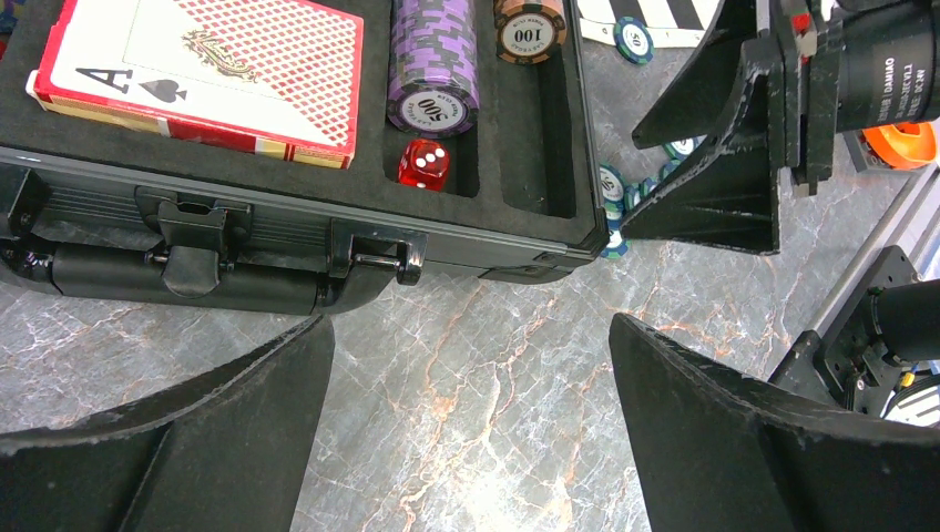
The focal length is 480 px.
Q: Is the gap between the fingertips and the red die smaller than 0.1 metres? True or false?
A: true
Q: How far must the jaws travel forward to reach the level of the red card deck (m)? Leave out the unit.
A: 0.071
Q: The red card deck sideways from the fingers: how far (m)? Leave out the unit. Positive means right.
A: -0.083
